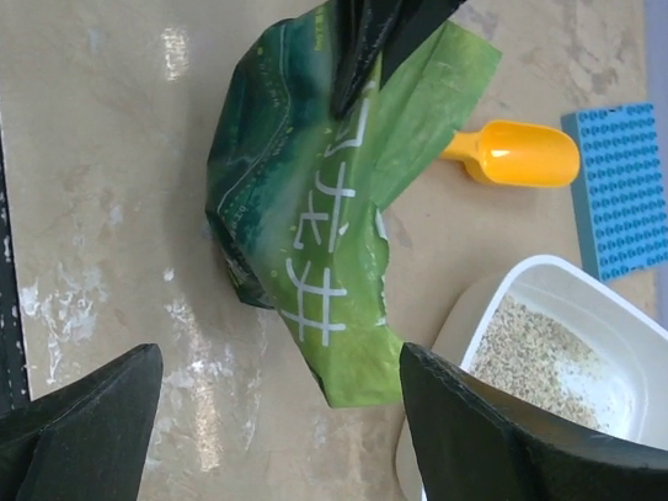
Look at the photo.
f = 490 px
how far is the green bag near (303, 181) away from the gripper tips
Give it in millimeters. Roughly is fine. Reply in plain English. The distance from the fingertips to the green bag is 127 mm.
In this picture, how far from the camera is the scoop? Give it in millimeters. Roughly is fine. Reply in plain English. Seen from the camera, the scoop lies at a depth of 447 mm.
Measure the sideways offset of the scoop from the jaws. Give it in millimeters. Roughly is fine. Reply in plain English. The lateral move that lines the hand up with the scoop is 223 mm to the right.
